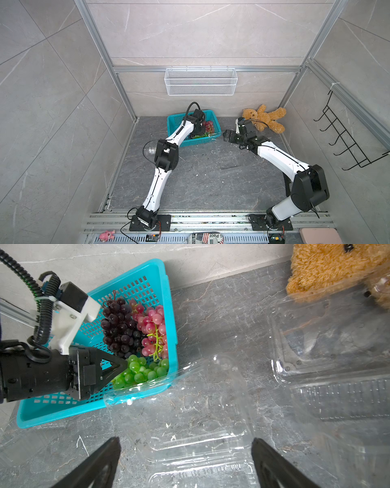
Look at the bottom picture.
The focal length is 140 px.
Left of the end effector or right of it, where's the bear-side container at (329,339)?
Right.
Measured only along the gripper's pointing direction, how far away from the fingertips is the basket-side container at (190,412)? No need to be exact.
14 centimeters.
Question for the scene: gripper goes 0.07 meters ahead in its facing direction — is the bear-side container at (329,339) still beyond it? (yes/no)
Yes.
